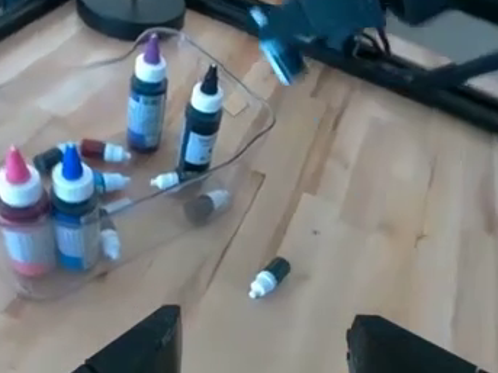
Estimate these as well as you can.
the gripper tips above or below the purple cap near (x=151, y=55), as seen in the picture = below
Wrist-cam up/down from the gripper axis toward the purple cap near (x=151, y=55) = up
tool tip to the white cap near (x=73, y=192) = 0.252 m
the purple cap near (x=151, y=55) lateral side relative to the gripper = left
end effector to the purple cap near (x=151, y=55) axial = 0.361 m
